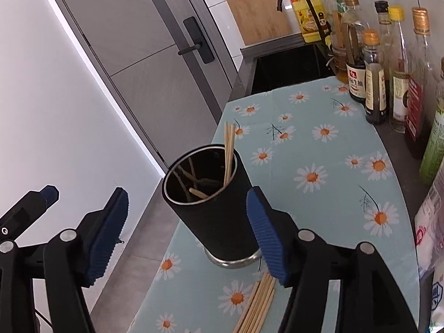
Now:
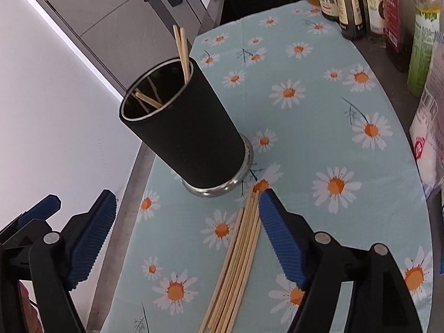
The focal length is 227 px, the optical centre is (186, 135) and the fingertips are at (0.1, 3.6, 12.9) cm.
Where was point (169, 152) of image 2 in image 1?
[200, 228]
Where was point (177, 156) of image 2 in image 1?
[208, 234]
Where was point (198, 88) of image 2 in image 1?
[238, 182]
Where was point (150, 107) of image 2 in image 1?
[187, 184]
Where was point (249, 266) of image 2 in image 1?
[259, 329]
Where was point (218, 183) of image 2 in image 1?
[238, 258]
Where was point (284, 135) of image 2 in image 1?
[303, 219]
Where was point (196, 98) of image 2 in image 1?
[234, 188]
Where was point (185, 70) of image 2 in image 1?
[228, 162]
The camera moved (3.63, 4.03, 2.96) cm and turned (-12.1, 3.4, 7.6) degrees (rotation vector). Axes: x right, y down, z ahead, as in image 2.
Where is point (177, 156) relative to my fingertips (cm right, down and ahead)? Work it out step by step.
Same point in image 1: (208, 234)
Lens distortion: too large to triangulate
Depth ≈ 26.1 cm
Right of the camera = (x - centre x) · depth / focal length = (177 - 186) · 26.1 / 227 = -1.0 cm
Down from the camera = (y - centre y) · depth / focal length = (156 - 135) · 26.1 / 227 = 2.4 cm
From the fingertips = (right, down, depth) - fingertips = (-1.0, 2.4, 26.1) - (0.1, 3.6, 12.9) = (-1.1, -1.2, 13.2) cm
Between the fingers? no
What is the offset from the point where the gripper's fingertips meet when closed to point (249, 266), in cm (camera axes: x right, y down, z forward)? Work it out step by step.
Same point in image 1: (259, 329)
Lens distortion: too large to triangulate
Depth ≈ 22.2 cm
Right of the camera ≈ 7.3 cm
Down from the camera ≈ 15.1 cm
From the fingertips = (right, down, depth) - fingertips = (7.3, 15.1, 22.2) - (0.1, 3.6, 12.9) = (7.2, 11.5, 9.3) cm
Between the fingers? no
